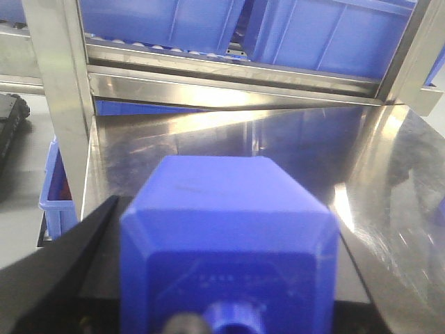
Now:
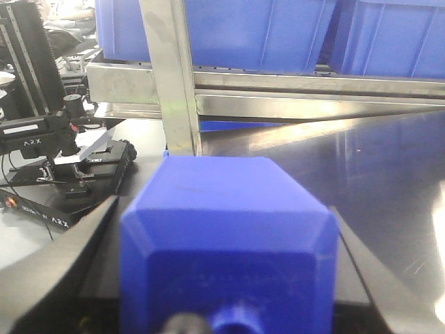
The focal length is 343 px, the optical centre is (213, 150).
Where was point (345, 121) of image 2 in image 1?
[253, 113]
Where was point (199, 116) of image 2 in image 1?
[94, 97]
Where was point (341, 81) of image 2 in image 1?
[251, 69]
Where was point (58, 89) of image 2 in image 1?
out of view
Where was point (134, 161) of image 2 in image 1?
[27, 119]
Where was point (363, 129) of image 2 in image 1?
[269, 122]
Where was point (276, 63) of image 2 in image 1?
[186, 40]
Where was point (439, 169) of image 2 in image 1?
[331, 172]
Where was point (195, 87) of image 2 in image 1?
[89, 61]
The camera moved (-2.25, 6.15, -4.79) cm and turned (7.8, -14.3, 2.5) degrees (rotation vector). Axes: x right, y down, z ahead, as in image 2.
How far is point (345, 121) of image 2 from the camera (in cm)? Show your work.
Same point in image 1: (253, 113)
Lens distortion: small
Without the rotation = (253, 113) rotated by (-7.8, 14.3, -2.5) degrees = (343, 155)
Disparity in y = 155 - 121 = 34 px
Pixels from centre = 155 - 150 = 5 px
Depth = (focal length × move down - pixels from centre × move ahead) / disparity = (343 × 6.15 - 5 × (-4.79)) / 34 = (2109.45 - (-23.95)) / 34 = 2133.4 / 34 = 62.7 cm
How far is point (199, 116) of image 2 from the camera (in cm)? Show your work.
Same point in image 1: (94, 97)
Lens distortion: small
Without the rotation = (94, 97) rotated by (-7.8, 14.3, -2.5) degrees = (184, 149)
Disparity in y = 149 - 116 = 33 px
Pixels from centre = 149 - 150 = -1 px
Depth = (focal length × move down - pixels from centre × move ahead) / disparity = (343 × 6.15 - (-1) × (-4.79)) / 33 = (2109.45 - 4.79) / 33 = 2104.66 / 33 = 63.8 cm
